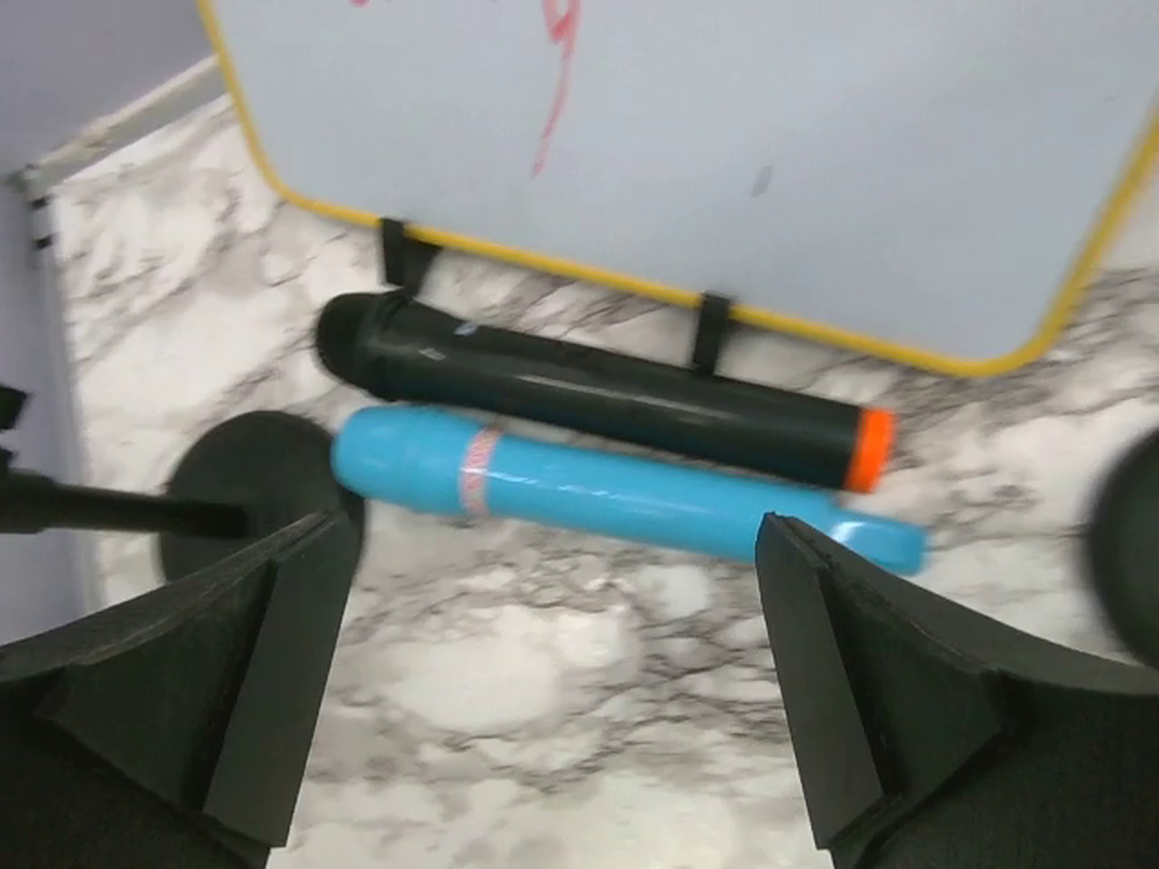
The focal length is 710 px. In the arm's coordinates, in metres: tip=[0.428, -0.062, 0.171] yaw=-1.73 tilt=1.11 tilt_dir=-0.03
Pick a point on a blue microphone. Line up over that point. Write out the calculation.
Blue microphone: at (428, 460)
Where the gripper would land: (664, 568)
Gap right in the image ≈ -0.088 m
Gap up in the image ≈ 0.043 m
Image right, in the arm's axes = (cos(yaw), sin(yaw)) = (cos(-1.73), sin(-1.73)) = (-0.159, -0.987)
Image up, in the arm's axes = (-sin(yaw), cos(yaw)) = (0.987, -0.159)
Move = gap right × image right + gap up × image up = -0.088 × (-0.159, -0.987) + 0.043 × (0.987, -0.159) = (0.056, 0.080) m
New position = tip + move = (0.428, -0.062) + (0.056, 0.080) = (0.484, 0.018) m
Distance to move = √(0.056² + 0.080²) = 0.098 m
Lined up to begin with (within 0.02 m)? 0.098 ≥ 0.02, so no
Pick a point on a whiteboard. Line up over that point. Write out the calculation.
Whiteboard: at (899, 176)
Where the gripper would land: (664, 568)
Gap right in the image ≈ 0.089 m
Gap up in the image ≈ 0.115 m
Image right, in the arm's axes = (cos(yaw), sin(yaw)) = (cos(-1.73), sin(-1.73)) = (-0.159, -0.987)
Image up, in the arm's axes = (-sin(yaw), cos(yaw)) = (0.987, -0.159)
Move = gap right × image right + gap up × image up = 0.089 × (-0.159, -0.987) + 0.115 × (0.987, -0.159) = (0.099, -0.106) m
New position = tip + move = (0.428, -0.062) + (0.099, -0.106) = (0.527, -0.168) m
Distance to move = √(0.099² + (-0.106)²) = 0.145 m
Lined up to begin with (within 0.02 m)? 0.145 ≥ 0.02, so no
